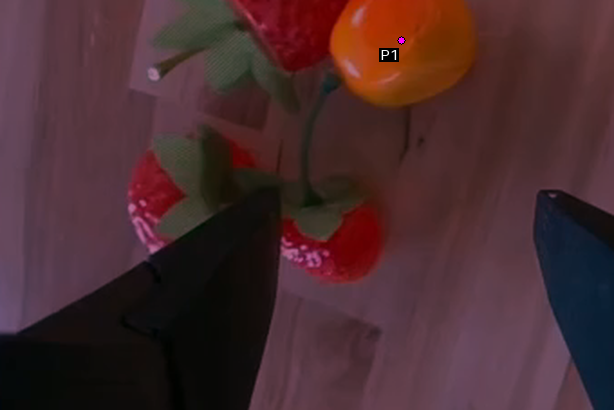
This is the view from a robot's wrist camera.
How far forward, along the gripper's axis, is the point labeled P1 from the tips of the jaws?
~15 millimeters
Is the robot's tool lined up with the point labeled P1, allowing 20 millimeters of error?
no
